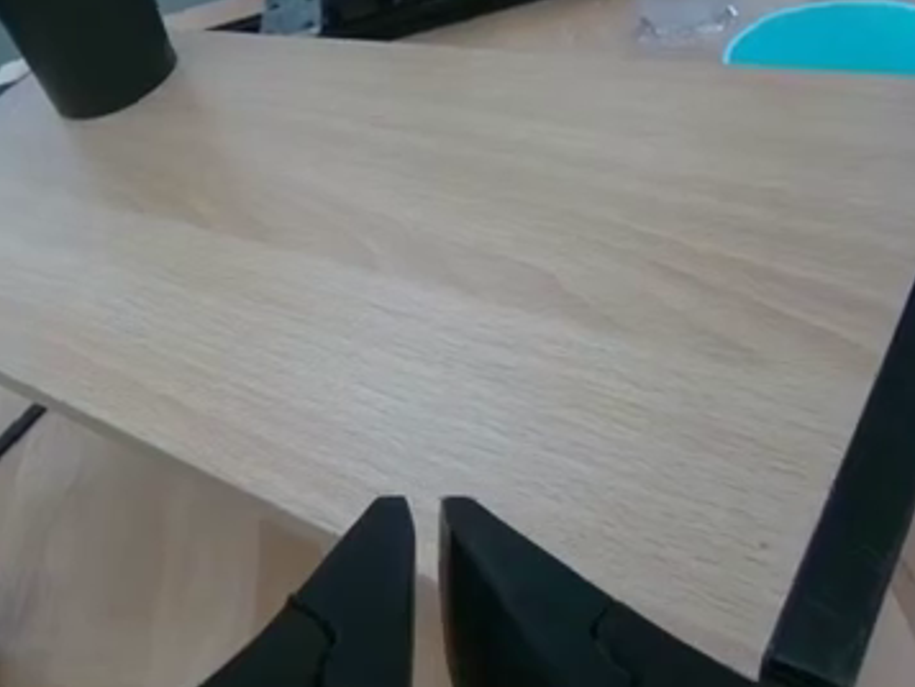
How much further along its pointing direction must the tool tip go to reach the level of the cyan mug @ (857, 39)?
around 29.9 cm
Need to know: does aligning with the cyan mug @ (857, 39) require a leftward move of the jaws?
no
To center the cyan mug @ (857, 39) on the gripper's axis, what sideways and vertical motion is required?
right by 21.2 cm, up by 8.1 cm
